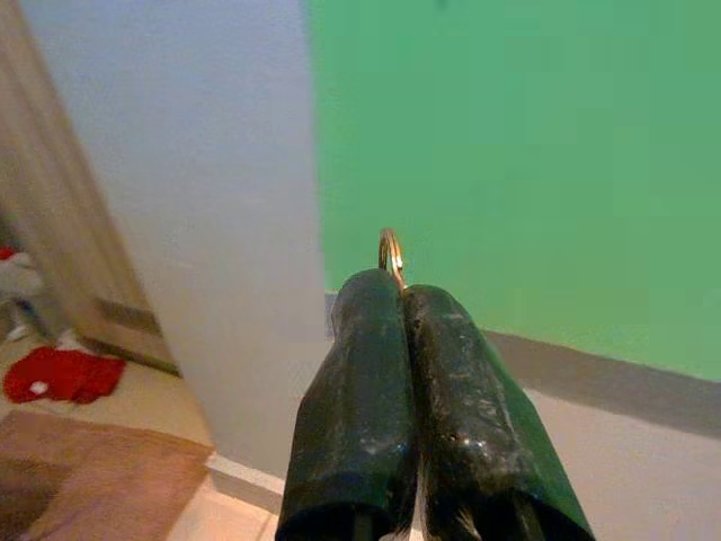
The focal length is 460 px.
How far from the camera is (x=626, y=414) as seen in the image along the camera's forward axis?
1.264 feet

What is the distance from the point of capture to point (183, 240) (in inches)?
18.46

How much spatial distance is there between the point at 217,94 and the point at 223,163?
0.199ft

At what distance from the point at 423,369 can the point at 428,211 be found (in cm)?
25.7

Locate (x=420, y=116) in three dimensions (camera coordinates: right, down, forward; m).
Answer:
(0.039, -0.092, 0.280)

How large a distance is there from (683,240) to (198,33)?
341mm

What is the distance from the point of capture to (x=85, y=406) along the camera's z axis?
98.4 centimetres

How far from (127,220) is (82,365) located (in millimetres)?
714

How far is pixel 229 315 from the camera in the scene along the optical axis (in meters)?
0.52

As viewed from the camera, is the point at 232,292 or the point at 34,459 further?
the point at 34,459

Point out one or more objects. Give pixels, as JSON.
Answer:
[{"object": "gold key ring", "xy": [391, 249]}]

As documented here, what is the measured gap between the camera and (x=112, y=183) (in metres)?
0.46

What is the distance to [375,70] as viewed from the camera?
273 millimetres

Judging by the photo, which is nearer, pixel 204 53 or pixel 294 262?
pixel 204 53

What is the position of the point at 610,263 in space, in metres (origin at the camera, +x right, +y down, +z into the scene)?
(0.162, -0.001, 0.289)

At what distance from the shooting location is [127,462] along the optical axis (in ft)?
2.88

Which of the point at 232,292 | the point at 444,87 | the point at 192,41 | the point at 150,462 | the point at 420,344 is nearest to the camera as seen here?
the point at 420,344

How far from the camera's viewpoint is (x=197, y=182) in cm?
40.9
